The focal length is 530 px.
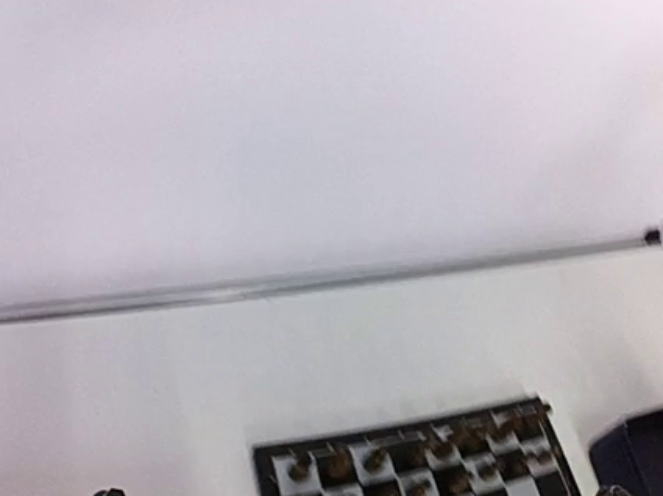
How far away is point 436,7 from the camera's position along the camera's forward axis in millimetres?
364

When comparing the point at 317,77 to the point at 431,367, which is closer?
the point at 317,77

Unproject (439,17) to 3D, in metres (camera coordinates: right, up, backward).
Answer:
(0.080, 0.175, -0.373)

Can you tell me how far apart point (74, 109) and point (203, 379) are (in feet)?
0.813

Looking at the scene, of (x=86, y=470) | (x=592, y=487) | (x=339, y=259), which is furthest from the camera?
(x=339, y=259)

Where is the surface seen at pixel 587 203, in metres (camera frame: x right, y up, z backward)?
(0.331, 0.059, -0.634)

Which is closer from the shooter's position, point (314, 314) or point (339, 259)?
point (314, 314)

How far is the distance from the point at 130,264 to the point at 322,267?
202 mm

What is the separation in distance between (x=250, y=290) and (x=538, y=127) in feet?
1.105

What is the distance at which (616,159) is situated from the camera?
1.903 ft

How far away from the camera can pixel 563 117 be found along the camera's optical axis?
0.497 m

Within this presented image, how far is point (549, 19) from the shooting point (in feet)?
1.303

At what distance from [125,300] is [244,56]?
0.271 m

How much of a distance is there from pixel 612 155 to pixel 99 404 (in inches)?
23.97

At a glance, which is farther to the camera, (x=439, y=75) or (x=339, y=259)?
(x=339, y=259)

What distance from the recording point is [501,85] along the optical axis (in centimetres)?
44.2

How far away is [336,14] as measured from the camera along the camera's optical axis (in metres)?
0.351

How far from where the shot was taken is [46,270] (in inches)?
17.64

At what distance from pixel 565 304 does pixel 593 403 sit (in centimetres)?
13.3

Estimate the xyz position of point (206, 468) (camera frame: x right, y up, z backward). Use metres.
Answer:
(-0.102, -0.176, -0.394)

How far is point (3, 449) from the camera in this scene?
1.182 feet

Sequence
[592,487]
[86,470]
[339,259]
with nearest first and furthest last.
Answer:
[86,470], [592,487], [339,259]

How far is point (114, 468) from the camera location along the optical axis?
376mm
